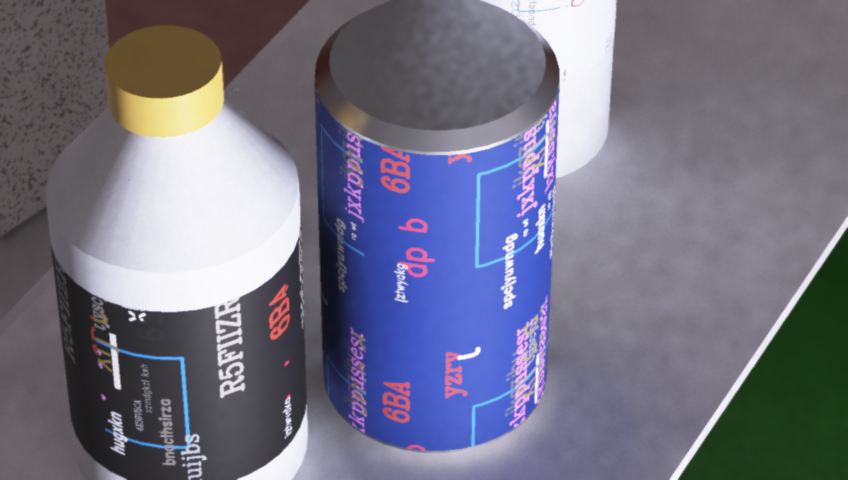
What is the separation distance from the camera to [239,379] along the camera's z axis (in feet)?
2.523

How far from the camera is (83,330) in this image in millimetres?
764

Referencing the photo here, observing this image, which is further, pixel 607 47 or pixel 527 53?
pixel 607 47

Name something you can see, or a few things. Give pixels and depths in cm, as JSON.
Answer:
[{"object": "can", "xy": [436, 220], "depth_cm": 75.6}]

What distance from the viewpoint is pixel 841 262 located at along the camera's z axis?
104.3 cm

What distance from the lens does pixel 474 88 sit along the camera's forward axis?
2.470ft

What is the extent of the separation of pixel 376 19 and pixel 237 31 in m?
2.064

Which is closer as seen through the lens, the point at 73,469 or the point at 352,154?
the point at 352,154

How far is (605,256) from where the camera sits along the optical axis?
88.4 cm

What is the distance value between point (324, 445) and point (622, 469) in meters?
0.086

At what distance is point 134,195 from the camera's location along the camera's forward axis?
2.411 ft

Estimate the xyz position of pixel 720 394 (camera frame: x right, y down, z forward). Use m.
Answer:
(0.088, 0.046, 0.840)

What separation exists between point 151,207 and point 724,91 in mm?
273

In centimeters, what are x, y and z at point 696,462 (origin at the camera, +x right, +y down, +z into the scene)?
(9.4, 7.7, 98.4)

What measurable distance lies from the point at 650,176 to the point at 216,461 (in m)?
0.199

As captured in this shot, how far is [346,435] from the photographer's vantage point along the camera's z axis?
0.828 m

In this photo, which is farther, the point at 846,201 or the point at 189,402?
the point at 846,201

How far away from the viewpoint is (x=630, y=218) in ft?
2.945
